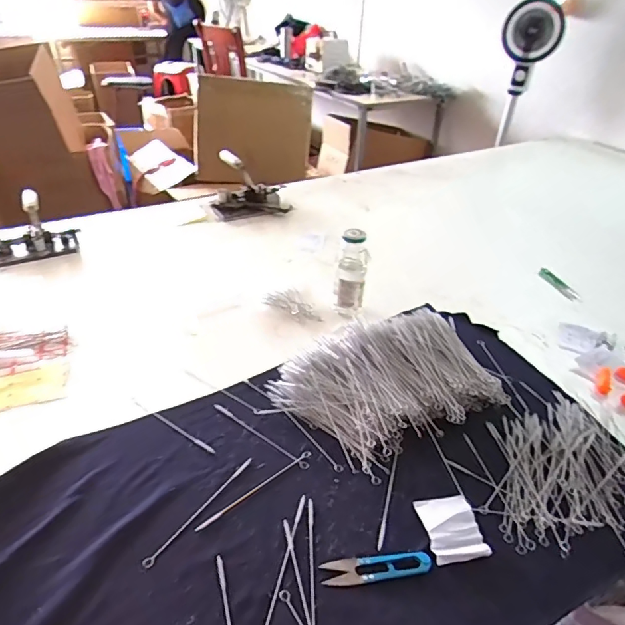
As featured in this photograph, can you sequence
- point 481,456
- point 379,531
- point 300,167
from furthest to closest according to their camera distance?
point 300,167, point 481,456, point 379,531

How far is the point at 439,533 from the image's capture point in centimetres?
55.1

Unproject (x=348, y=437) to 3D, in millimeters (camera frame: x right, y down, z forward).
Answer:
(49, 169, 648)

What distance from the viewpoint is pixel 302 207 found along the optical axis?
4.133ft

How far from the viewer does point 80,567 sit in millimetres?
503

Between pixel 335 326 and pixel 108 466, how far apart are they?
0.431 meters

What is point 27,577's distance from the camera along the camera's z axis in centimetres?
48.8

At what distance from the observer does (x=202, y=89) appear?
1814mm

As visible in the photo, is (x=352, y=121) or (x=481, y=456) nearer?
(x=481, y=456)

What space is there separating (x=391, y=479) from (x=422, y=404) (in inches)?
4.64

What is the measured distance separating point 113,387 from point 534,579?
23.53 inches

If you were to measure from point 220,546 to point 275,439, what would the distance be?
6.17 inches

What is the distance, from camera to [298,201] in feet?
4.173

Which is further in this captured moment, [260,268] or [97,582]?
[260,268]

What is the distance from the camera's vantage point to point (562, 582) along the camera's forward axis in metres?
0.516

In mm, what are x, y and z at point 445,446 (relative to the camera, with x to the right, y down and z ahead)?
(180, 182, 649)

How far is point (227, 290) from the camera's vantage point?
0.943m

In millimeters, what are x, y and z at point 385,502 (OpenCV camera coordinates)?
(90, 233, 587)

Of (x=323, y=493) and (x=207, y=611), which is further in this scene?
(x=323, y=493)

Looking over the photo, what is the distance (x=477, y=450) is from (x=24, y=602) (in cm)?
54.9

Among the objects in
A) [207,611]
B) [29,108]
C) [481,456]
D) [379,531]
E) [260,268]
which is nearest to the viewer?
[207,611]

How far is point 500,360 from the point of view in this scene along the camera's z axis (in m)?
0.804

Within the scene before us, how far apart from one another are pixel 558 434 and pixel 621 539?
14.7 cm
